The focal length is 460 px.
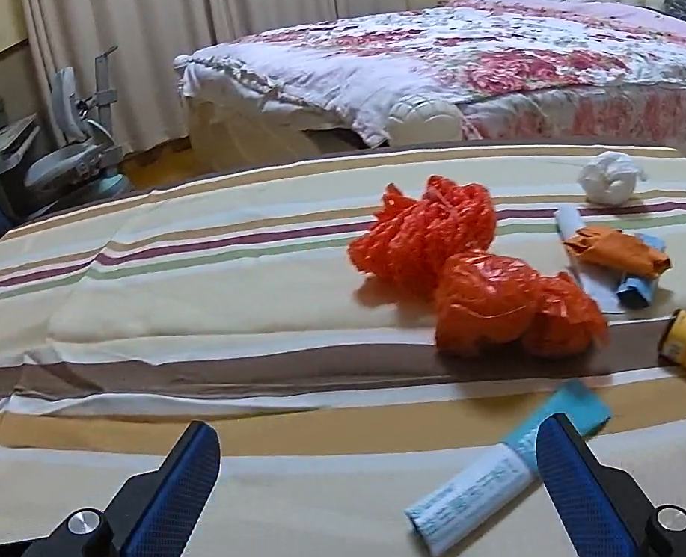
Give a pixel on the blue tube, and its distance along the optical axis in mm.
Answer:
[502,473], 140 mm

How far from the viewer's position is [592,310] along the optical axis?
0.170 m

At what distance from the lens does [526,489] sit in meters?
0.142

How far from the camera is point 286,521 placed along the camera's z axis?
0.483ft

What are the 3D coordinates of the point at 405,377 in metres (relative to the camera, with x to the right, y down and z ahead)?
(0.027, 0.043, 0.195)

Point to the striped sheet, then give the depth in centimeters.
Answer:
[147,320], 25.8 centimeters

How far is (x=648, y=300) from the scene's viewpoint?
0.194 meters

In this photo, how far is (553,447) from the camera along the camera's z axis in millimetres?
96

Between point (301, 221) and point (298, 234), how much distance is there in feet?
0.060

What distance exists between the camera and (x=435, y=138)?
20.27 inches

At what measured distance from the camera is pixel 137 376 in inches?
8.60

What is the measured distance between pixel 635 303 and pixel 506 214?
0.118 metres

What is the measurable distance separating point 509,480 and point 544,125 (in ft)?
2.171

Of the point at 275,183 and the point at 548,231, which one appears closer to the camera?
the point at 548,231

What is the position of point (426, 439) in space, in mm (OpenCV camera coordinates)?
(32, 62, 168)

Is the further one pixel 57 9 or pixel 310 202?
pixel 57 9

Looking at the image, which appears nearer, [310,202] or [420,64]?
[310,202]

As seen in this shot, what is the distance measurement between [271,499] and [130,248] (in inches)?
9.95

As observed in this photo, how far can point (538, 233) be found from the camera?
0.893 feet
